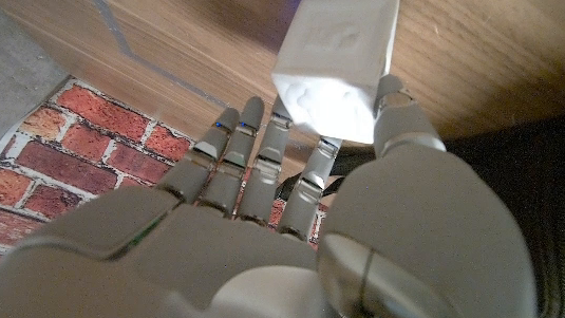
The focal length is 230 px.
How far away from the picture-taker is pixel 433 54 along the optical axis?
14.9 cm

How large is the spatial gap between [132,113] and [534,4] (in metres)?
0.64

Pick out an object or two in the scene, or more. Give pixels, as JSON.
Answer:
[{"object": "small white package", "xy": [341, 61]}]

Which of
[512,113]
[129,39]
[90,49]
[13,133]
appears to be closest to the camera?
[512,113]

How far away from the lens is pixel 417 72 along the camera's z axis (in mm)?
165

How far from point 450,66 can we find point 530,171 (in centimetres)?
7.2

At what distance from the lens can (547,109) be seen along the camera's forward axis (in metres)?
0.15

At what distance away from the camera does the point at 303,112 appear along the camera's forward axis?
0.420 feet

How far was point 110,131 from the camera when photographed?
53.2 cm

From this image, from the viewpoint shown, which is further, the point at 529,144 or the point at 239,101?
the point at 239,101

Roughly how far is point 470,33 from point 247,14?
145 millimetres

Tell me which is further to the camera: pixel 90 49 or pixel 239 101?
pixel 90 49

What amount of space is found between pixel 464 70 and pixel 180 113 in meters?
0.43

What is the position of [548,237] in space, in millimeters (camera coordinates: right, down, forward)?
(130, 35, 114)

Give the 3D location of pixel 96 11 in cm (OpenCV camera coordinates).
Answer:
(-20.5, -15.0, 26.1)

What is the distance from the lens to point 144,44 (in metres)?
0.28

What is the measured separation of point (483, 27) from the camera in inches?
4.99

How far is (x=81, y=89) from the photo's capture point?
0.52 meters
